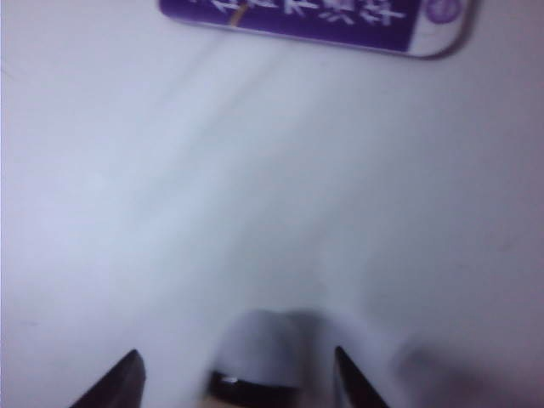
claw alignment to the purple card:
Right 4.2 centimetres, then up 6.5 centimetres
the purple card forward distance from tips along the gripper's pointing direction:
7.5 centimetres
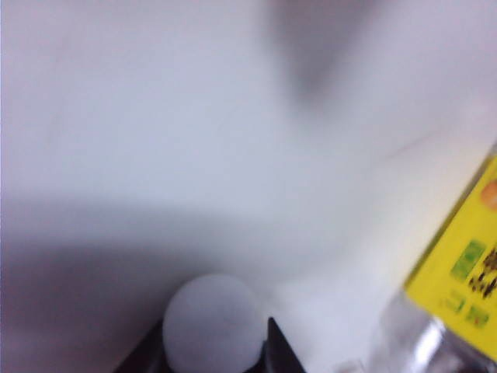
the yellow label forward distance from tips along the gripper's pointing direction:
5.4 centimetres
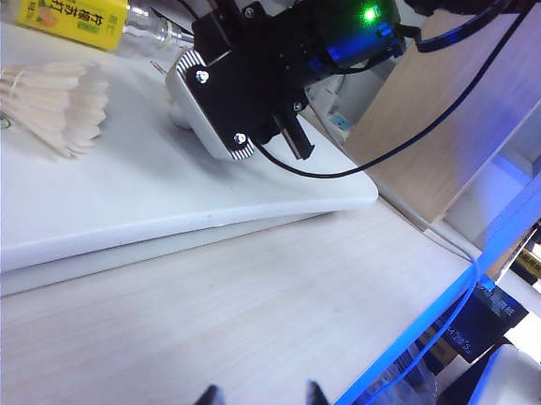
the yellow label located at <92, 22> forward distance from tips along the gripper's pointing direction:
36.9 centimetres
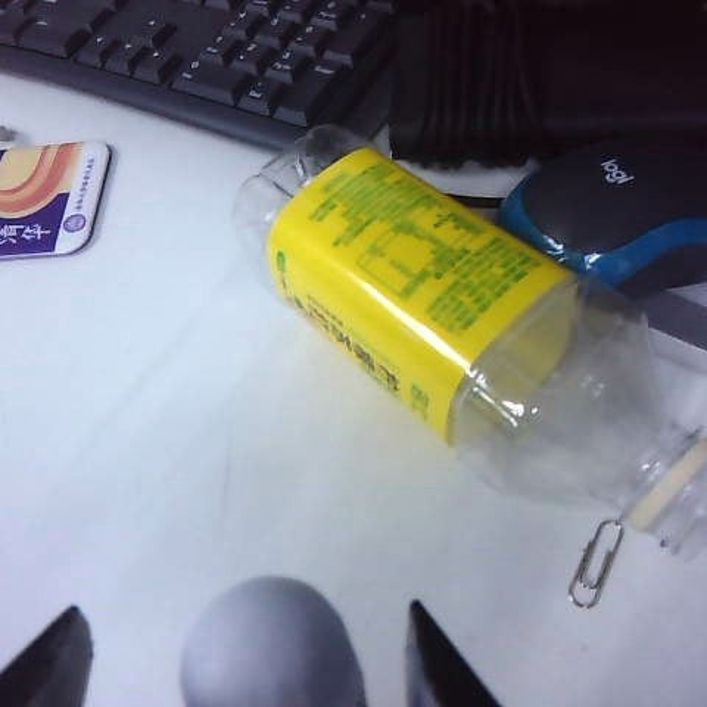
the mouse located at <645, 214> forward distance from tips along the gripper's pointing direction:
14.1 centimetres
